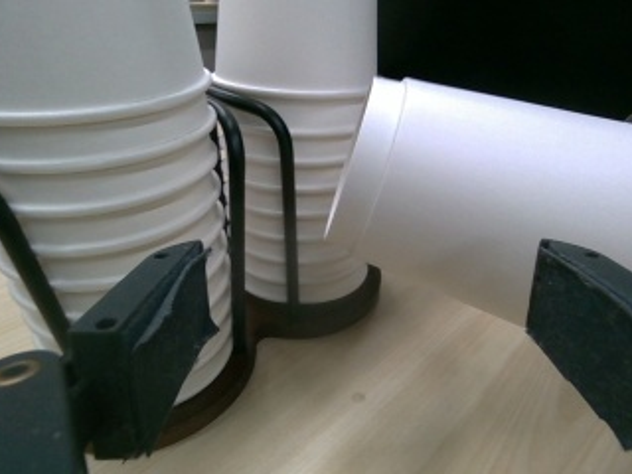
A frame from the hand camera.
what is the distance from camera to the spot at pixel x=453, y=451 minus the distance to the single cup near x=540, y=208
Approximately 6.5 cm.
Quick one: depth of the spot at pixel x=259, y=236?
Approximately 22.7 cm.
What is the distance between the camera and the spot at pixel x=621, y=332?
Approximately 6.9 cm.
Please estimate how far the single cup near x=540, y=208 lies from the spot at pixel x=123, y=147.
Approximately 12.6 cm.
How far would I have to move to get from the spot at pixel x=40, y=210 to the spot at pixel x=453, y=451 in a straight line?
Approximately 18.7 cm.
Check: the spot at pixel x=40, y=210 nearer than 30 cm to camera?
Yes.
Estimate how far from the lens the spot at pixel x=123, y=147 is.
Approximately 13.2 cm.
